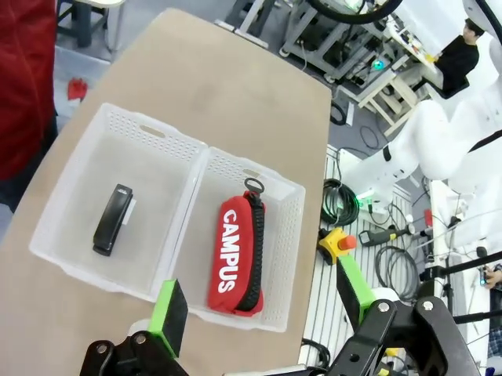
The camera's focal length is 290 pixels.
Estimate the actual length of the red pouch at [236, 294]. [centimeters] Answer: 20.1 cm
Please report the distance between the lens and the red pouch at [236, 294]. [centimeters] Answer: 42.2 cm
